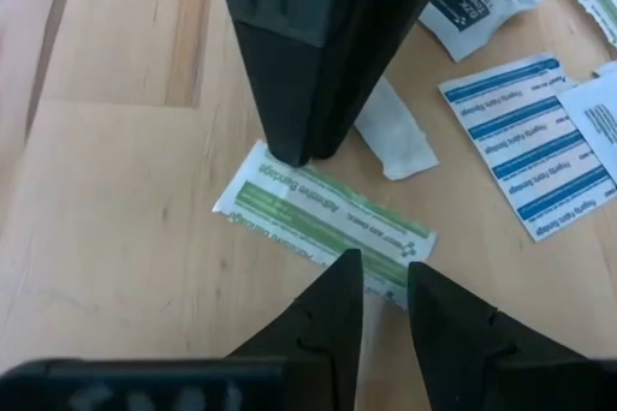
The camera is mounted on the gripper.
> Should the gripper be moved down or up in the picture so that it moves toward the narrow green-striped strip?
up
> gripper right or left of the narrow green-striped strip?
right
